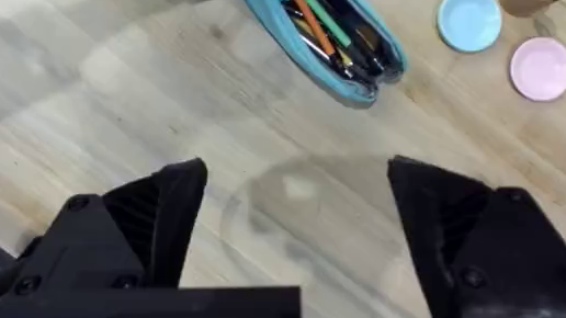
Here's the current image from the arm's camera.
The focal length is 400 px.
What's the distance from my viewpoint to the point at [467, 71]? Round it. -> about 50 centimetres
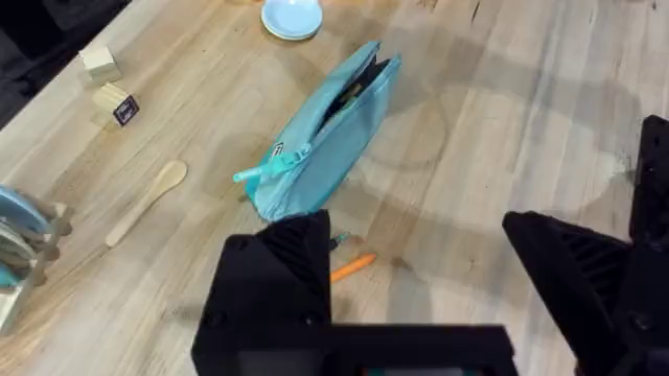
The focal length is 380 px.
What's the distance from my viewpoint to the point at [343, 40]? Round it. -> about 52 centimetres
